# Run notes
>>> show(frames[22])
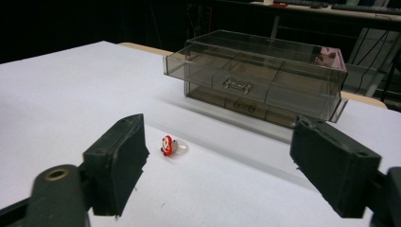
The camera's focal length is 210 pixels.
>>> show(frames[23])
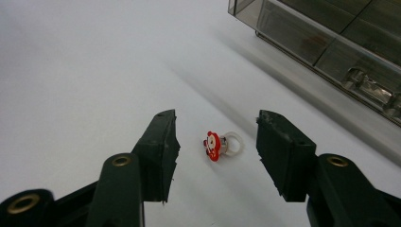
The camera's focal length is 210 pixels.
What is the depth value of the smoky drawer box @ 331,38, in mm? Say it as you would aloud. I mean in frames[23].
One hundred twenty-one millimetres.

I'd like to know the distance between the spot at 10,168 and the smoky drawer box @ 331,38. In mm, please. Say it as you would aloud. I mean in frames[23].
Two hundred sixty-seven millimetres.

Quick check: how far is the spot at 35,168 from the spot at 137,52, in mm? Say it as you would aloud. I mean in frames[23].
One hundred fifty-one millimetres.

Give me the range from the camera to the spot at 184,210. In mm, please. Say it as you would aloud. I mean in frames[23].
One hundred sixty-three millimetres.

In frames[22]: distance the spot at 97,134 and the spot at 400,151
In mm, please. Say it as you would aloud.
Four hundred thirty-four millimetres.

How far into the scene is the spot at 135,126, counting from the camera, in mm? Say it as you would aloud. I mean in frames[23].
One hundred ninety-six millimetres.

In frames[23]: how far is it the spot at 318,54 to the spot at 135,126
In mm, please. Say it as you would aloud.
One hundred sixty millimetres.

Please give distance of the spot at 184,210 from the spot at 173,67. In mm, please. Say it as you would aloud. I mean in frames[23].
One hundred forty-four millimetres.

